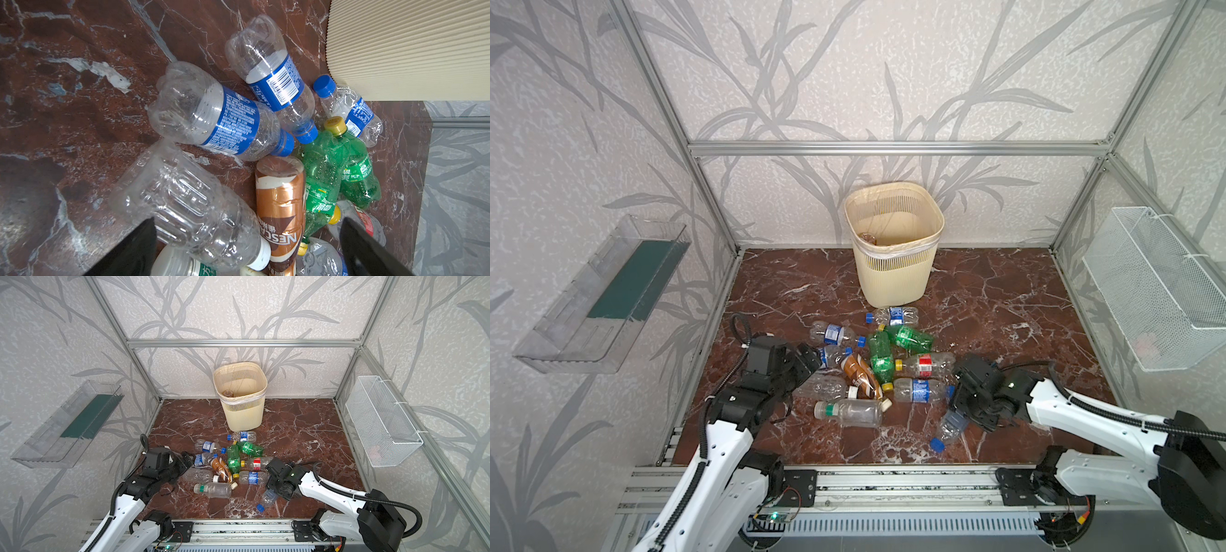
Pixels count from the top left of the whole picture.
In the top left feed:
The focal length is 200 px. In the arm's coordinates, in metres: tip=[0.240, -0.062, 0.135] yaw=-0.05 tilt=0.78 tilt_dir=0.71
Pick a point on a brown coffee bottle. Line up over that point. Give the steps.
Brown coffee bottle: pixel (281, 204)
Where the gripper would land: (193, 194)
Error right in the image ~ 0.100 m
Error up in the image ~ -0.032 m
Image right, in the arm's axes = (cos(yaw), sin(yaw)) = (cos(-0.05), sin(-0.05)) = (0.999, -0.050)
Image up, in the arm's axes = (-sin(yaw), cos(yaw)) = (0.050, 0.999)
Move = error right * image right + error up * image up = 0.100 * (0.999, -0.050) + (-0.032) * (0.050, 0.999) = (0.098, -0.037) m
Target = tip + move = (0.240, -0.062) + (0.098, -0.037) = (0.338, -0.099) m
Length of the move = sqrt(0.098**2 + (-0.037)**2) = 0.105 m
Lined up to begin with (within 0.02 m)? 0.105 >= 0.02, so no
